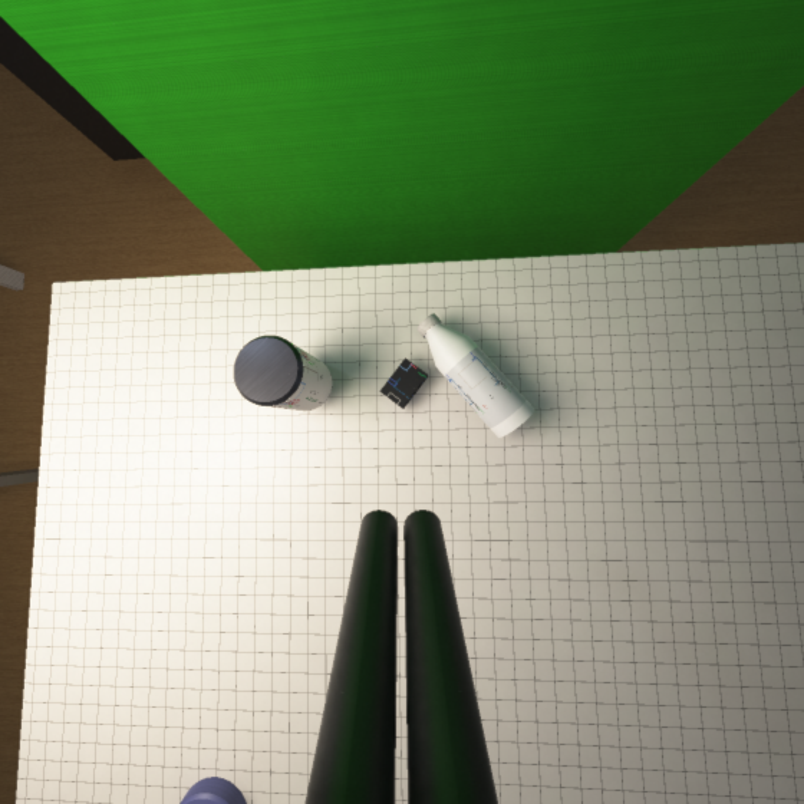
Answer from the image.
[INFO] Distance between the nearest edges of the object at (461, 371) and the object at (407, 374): 14 mm
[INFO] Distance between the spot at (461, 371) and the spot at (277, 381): 200 mm
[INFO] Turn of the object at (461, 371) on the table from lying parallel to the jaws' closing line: 50°
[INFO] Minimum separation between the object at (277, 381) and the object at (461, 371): 127 mm
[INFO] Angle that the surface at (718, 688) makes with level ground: 0°
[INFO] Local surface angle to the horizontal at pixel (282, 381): 0°
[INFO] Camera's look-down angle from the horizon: 84°
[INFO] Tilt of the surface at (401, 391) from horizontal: 1°
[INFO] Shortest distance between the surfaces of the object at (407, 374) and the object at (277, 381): 67 mm
